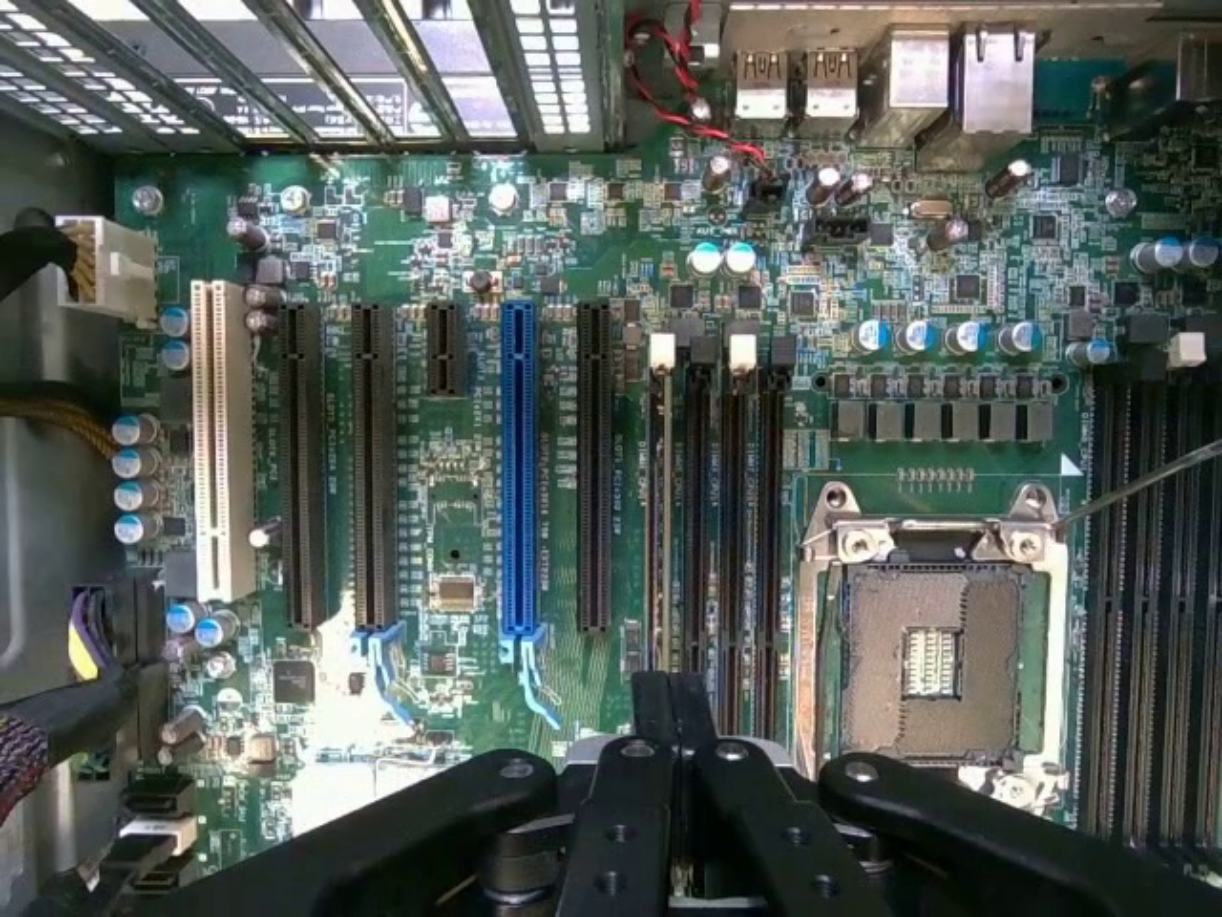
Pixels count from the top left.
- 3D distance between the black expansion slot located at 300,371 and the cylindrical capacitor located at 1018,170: 0.197 m.
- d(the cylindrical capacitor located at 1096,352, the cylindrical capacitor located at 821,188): 0.087 m.
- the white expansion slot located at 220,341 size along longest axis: 0.085 m.
